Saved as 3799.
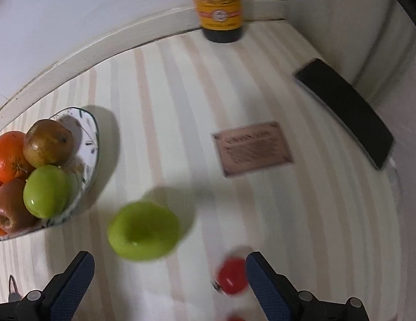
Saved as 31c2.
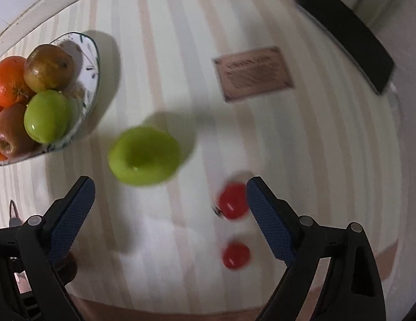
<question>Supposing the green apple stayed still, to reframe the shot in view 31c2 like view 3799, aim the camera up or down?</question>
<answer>up</answer>
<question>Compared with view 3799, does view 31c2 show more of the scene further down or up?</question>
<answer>down</answer>
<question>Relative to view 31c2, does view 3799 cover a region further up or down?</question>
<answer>up</answer>
